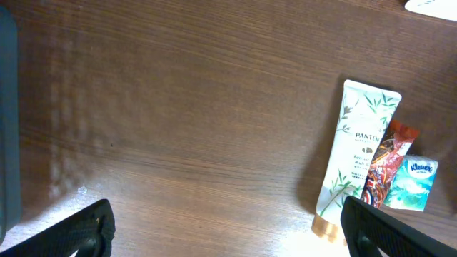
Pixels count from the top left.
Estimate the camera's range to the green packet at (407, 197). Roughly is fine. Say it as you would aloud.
thirty-two centimetres
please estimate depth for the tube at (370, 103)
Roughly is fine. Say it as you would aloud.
thirty centimetres
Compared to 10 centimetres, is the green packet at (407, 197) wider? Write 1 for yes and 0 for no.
0
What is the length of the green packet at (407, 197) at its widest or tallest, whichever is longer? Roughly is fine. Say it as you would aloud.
eight centimetres
